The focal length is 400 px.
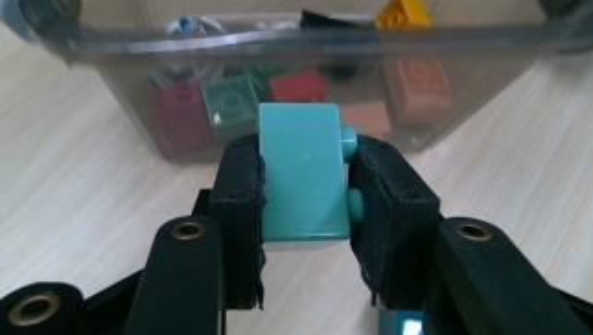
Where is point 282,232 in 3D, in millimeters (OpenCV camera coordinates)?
(-3, 15, 91)

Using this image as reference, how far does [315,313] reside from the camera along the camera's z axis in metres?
0.224

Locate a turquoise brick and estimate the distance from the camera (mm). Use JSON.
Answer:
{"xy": [301, 173], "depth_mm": 96}

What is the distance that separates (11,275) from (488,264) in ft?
0.791

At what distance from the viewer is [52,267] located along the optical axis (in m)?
0.216

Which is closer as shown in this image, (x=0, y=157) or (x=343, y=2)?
(x=0, y=157)

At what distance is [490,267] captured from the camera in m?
0.064

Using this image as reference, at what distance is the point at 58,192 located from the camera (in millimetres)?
234

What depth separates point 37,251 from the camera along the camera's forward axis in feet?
0.716

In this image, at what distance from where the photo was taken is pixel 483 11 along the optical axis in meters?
0.257

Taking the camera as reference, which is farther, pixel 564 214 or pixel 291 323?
pixel 564 214

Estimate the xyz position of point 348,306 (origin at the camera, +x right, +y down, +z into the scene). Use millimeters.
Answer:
(29, 77, 227)

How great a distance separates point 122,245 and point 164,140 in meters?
0.066

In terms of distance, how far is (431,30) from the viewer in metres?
0.148

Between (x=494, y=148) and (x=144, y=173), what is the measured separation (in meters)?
0.235

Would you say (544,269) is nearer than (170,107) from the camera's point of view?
No

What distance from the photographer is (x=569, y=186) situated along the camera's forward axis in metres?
0.277

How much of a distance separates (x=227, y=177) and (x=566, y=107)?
0.314m
